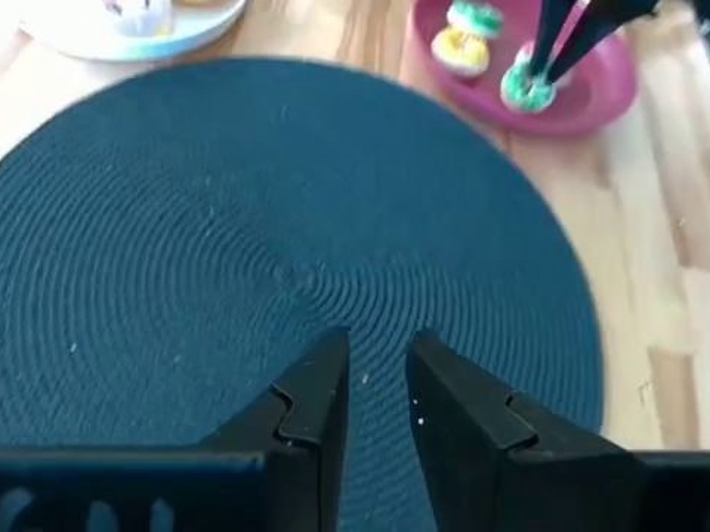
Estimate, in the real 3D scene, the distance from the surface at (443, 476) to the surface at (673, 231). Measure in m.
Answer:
0.379 m.
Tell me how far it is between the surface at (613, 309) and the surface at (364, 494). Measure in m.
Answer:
0.209 m.
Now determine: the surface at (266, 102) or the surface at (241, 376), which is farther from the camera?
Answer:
The surface at (266, 102).
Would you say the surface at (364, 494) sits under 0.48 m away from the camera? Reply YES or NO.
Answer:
YES.
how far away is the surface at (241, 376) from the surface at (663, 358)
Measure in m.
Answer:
0.267 m.
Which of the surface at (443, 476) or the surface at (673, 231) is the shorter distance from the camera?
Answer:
The surface at (443, 476).
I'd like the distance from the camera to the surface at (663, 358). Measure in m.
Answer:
0.313 m.
